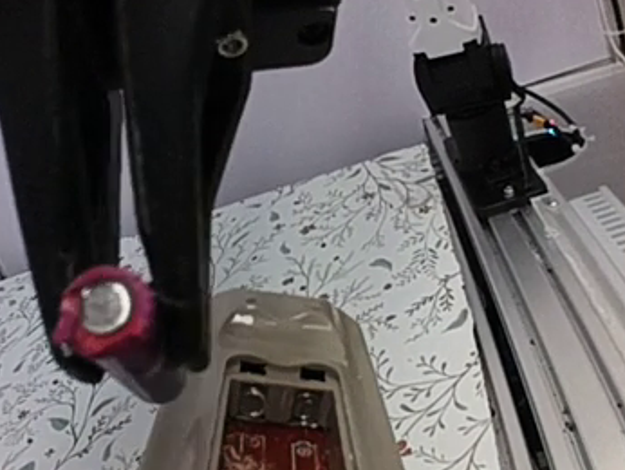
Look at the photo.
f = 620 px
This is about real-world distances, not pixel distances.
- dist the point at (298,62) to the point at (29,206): 8 centimeters
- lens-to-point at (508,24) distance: 74 centimeters
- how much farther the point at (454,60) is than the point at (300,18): 39 centimeters
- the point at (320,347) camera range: 14 centimeters
